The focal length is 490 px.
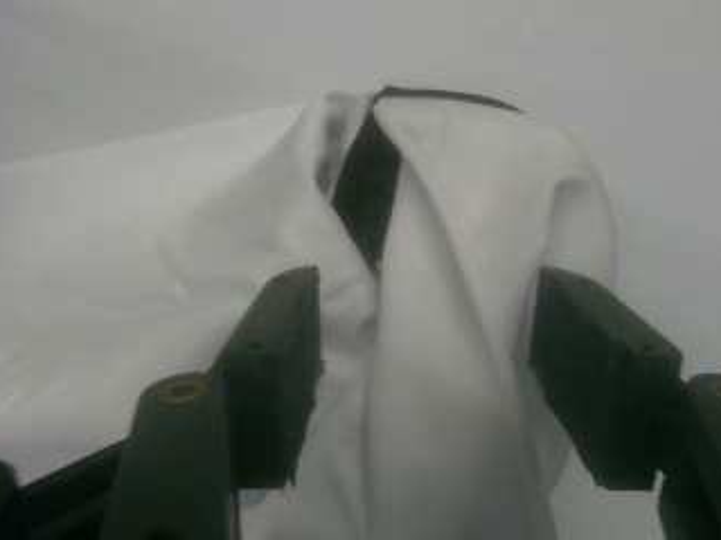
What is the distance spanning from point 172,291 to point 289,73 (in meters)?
0.110

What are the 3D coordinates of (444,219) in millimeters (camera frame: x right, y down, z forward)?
(21, -12, 119)

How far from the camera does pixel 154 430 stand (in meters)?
0.062

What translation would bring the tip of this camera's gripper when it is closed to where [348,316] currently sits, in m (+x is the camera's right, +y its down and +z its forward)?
(-0.018, 0.006, 0.049)

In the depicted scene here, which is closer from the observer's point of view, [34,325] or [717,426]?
[717,426]

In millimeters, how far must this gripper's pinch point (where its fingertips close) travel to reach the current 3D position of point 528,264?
28

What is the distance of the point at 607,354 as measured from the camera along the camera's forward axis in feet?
0.243

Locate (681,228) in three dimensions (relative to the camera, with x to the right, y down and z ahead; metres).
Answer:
(0.131, -0.017, 0.192)

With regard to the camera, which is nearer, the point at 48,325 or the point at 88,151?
the point at 48,325

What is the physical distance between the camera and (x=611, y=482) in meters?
0.074

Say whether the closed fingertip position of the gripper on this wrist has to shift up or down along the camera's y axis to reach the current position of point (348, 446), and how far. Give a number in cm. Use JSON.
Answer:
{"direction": "down", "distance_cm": 4.3}

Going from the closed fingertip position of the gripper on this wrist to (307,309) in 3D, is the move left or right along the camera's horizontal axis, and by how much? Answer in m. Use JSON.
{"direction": "left", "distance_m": 0.024}

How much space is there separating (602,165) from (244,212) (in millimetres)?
150

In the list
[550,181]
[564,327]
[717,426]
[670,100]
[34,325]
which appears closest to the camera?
[717,426]

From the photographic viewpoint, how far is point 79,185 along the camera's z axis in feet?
0.628

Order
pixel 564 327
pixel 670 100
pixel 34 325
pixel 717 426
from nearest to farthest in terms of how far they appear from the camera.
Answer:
pixel 717 426
pixel 564 327
pixel 34 325
pixel 670 100

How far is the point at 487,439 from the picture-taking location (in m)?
0.093

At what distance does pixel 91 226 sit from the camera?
18.5 cm

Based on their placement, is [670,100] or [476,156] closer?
[476,156]

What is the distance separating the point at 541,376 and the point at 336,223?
9.2 cm

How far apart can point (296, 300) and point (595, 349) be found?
0.052 meters

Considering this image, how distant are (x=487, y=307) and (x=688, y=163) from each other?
163 mm

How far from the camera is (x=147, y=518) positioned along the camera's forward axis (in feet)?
0.162

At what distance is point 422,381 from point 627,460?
0.042 metres

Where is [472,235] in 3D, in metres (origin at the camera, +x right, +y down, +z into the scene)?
(0.028, -0.009, 0.120)

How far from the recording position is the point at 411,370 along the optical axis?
0.106 m

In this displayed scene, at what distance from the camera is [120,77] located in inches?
8.40
